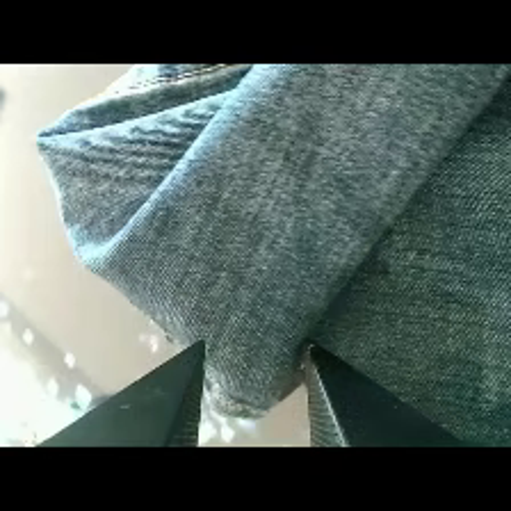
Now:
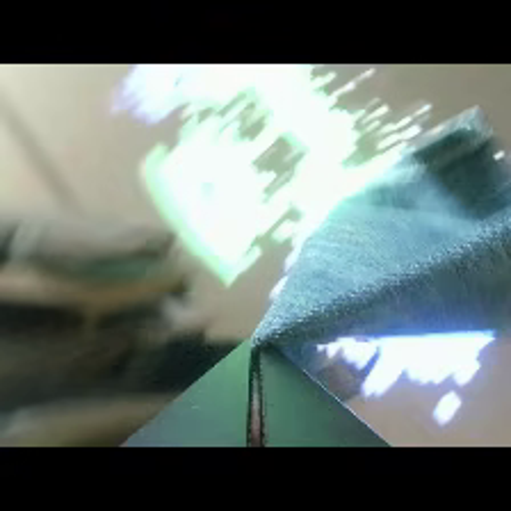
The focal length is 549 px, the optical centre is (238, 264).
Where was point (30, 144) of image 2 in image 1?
out of view
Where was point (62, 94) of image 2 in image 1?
out of view
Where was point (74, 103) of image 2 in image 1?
out of view
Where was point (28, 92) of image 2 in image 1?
out of view
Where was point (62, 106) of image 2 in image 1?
out of view
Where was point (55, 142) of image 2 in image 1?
out of view
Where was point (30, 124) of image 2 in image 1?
out of view
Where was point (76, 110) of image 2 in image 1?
out of view
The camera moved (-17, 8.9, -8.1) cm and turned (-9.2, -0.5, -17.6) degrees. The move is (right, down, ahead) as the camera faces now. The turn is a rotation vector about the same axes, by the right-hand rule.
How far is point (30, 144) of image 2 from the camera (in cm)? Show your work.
Match in image 1: out of view, so can't triangulate
Depth by eye ≈ 49.1 cm
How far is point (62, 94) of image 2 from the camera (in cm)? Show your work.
Match in image 1: out of view, so can't triangulate
Depth by eye ≈ 48.8 cm
